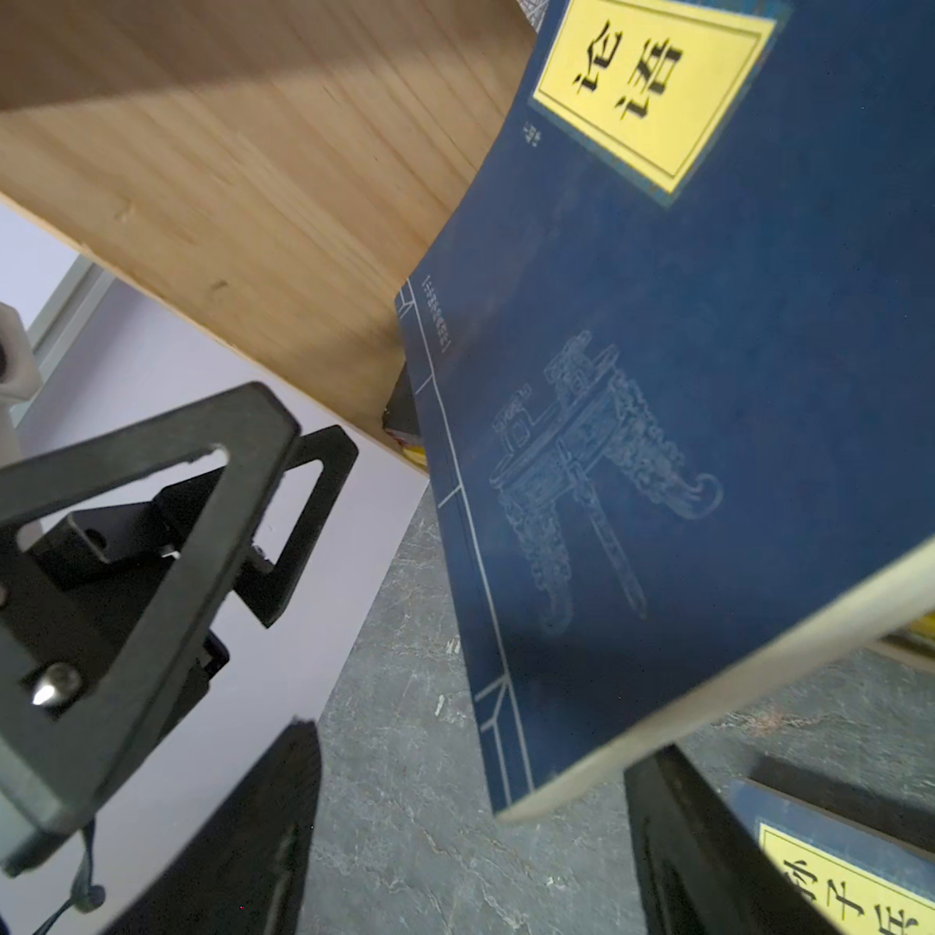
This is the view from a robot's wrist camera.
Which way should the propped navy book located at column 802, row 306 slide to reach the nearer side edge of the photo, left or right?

right

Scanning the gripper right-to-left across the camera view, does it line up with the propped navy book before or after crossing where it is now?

before

